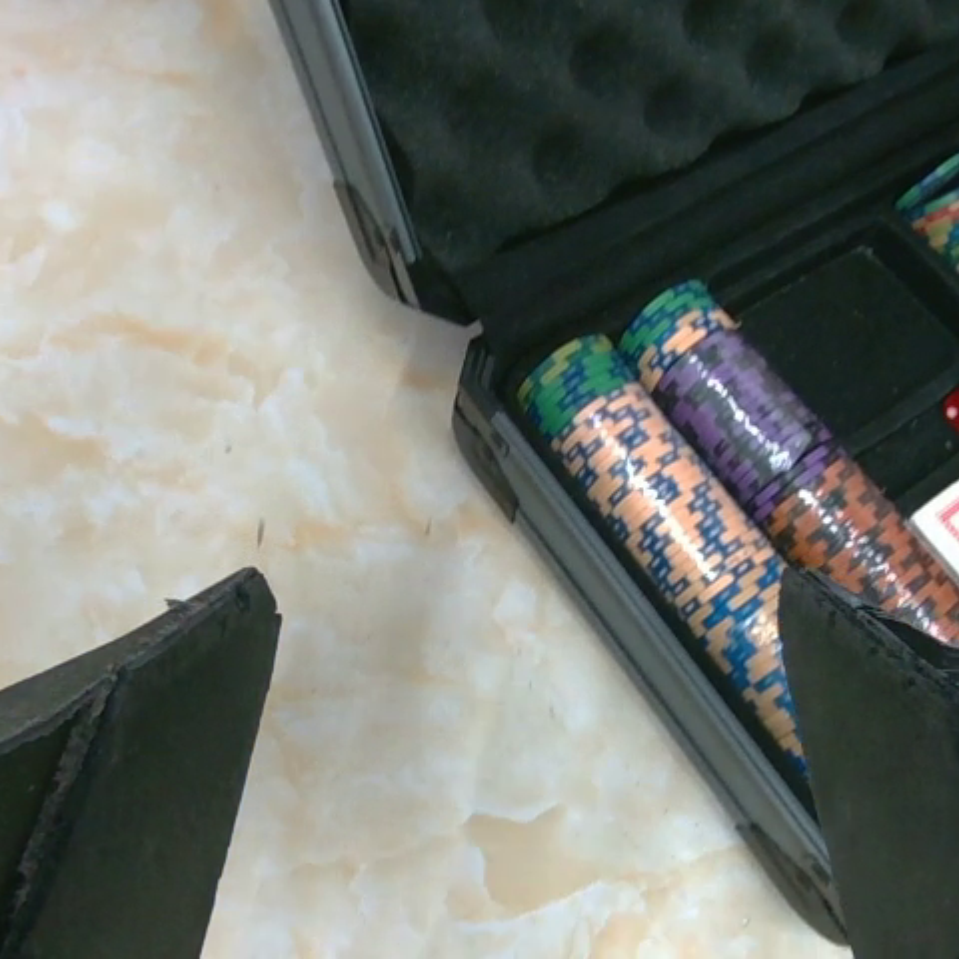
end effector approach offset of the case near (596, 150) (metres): 0.194
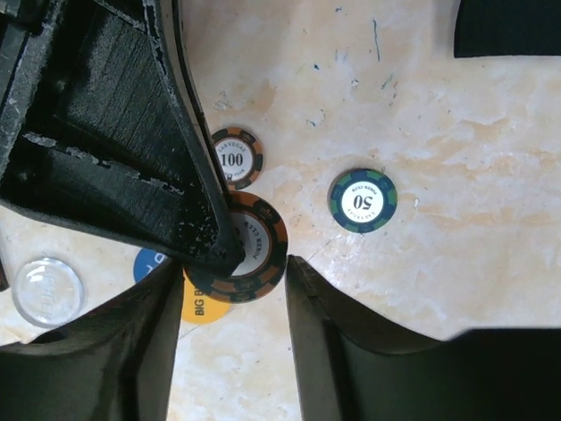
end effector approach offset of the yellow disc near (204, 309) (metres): 0.035
